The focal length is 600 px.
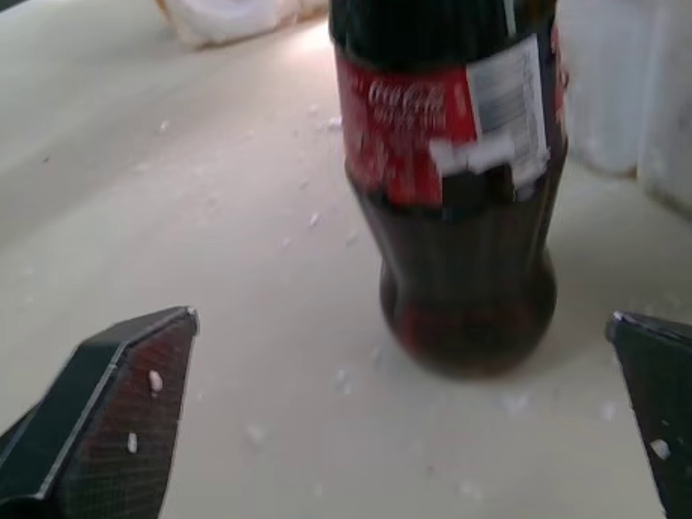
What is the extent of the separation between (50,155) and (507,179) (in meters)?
0.318

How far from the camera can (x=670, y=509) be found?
0.276 feet

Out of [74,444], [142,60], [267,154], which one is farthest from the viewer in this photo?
[142,60]

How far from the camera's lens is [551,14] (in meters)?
0.134

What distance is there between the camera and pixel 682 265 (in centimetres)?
21.2

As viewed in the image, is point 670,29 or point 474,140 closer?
point 474,140

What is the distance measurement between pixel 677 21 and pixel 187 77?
310mm

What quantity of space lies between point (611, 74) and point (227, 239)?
0.543 feet

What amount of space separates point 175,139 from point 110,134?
0.053 m

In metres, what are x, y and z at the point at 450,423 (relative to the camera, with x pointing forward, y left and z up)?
(0.183, -0.032, -0.051)

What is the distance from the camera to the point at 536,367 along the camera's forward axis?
0.628ft

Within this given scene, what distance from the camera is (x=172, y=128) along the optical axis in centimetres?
35.7

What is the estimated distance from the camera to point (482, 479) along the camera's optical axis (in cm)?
16.7

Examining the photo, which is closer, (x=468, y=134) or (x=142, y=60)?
(x=468, y=134)

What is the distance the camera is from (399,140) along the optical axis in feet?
0.457

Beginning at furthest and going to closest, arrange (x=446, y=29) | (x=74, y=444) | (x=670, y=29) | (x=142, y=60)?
(x=142, y=60)
(x=670, y=29)
(x=446, y=29)
(x=74, y=444)

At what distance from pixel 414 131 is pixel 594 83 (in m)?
0.117

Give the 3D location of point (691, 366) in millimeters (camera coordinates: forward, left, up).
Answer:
(80, -46, -14)

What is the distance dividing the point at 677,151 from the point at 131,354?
20.0 centimetres

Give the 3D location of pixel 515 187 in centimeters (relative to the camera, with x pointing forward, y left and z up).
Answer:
(14.8, -4.1, 1.7)

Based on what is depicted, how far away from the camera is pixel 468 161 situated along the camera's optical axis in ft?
0.460

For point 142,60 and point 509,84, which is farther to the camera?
point 142,60

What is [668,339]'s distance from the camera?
0.086 m
